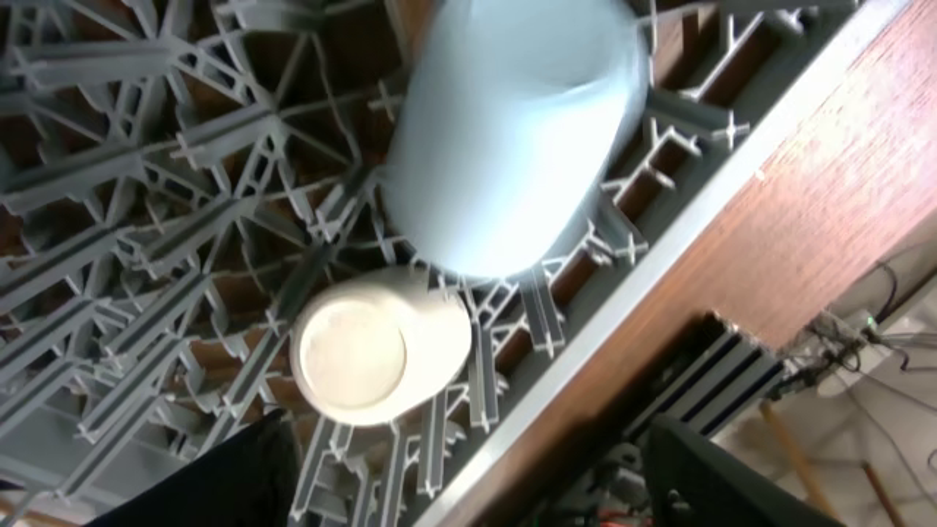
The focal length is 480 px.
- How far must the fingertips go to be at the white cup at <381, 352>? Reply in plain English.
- The white cup at <381, 352> sits 0.101 m from the gripper's fingertips.
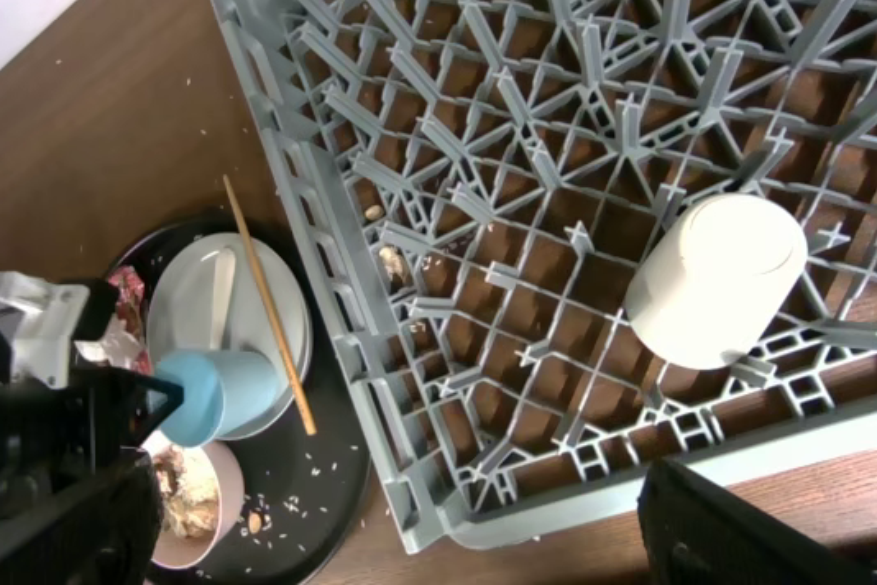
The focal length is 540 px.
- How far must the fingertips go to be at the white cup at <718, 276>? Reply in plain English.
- The white cup at <718, 276> sits 0.228 m from the gripper's fingertips.
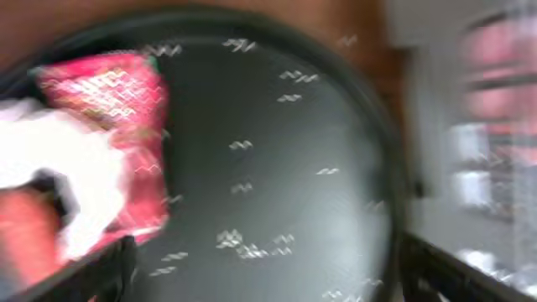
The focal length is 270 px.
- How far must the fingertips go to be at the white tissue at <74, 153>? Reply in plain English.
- The white tissue at <74, 153> sits 0.133 m from the gripper's fingertips.
